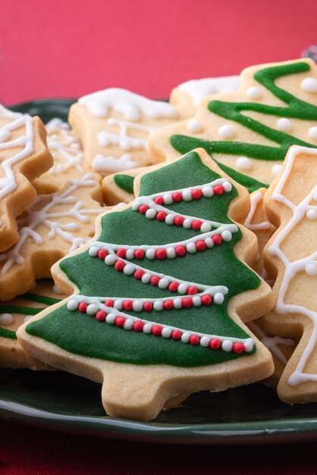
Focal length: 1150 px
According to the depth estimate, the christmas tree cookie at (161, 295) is 353 millimeters from the camera.
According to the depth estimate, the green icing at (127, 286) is 356 millimeters from the camera.
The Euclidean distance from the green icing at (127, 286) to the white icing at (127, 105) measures 127 millimeters.
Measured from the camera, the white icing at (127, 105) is 463 millimeters away.
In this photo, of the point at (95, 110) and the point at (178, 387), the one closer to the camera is the point at (178, 387).
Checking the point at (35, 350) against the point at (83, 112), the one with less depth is the point at (35, 350).
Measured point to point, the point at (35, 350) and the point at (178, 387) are 45 millimeters apart.
